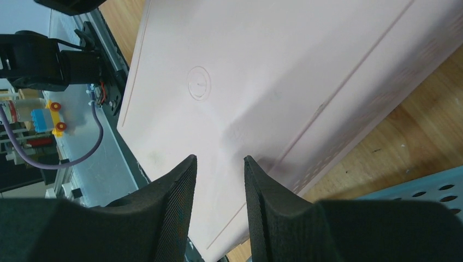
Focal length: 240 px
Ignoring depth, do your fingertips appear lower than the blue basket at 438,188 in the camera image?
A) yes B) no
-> B)
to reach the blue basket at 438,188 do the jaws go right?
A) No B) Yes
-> B)
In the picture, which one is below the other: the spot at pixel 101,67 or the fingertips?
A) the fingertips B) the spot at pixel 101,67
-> A)
